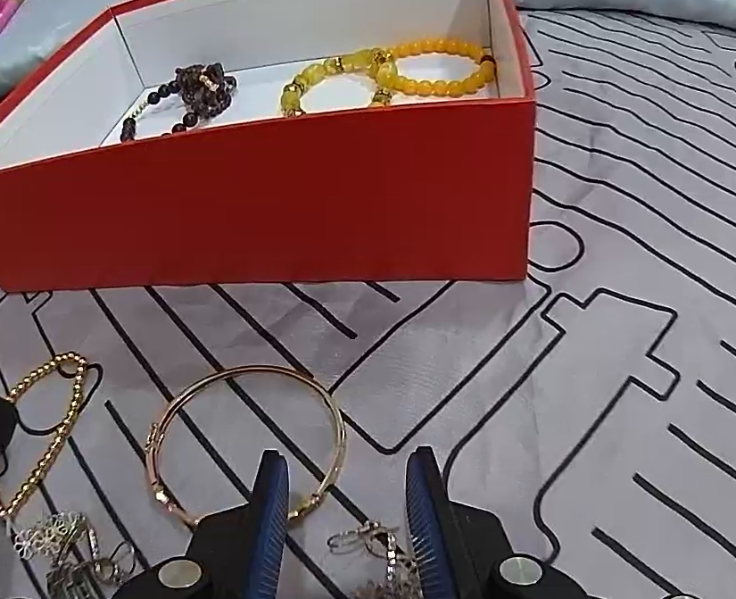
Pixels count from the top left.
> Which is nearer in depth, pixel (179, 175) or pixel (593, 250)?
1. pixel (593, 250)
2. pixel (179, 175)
2.
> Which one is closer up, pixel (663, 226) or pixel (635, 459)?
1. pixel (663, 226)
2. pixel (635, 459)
2.
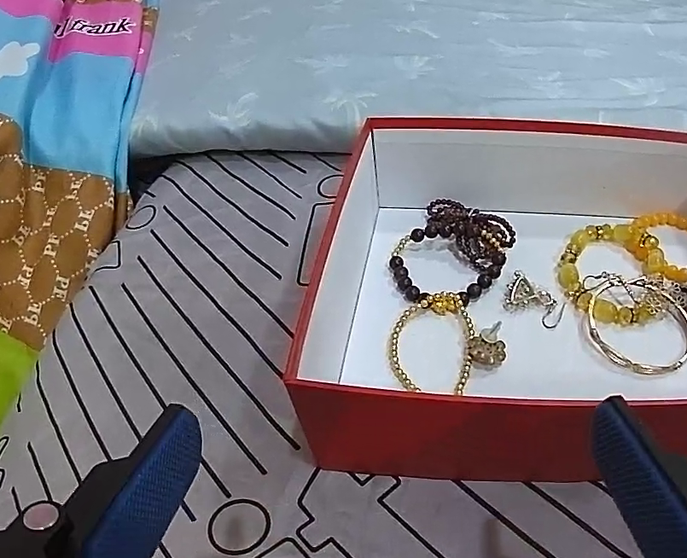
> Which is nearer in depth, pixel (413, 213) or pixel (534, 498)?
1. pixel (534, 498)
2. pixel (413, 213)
1.
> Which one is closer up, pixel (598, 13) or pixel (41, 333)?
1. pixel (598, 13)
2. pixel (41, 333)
2.
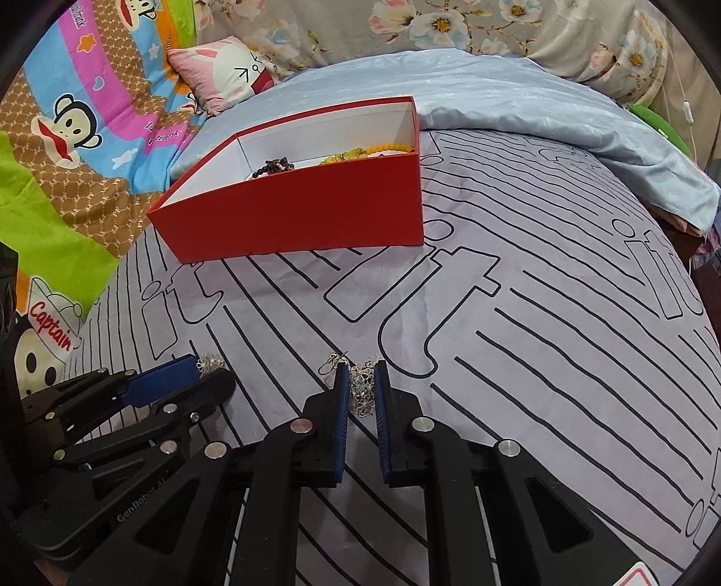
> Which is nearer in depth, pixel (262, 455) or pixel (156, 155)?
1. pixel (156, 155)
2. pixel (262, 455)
2.
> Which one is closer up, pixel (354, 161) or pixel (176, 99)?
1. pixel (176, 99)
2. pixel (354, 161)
2.
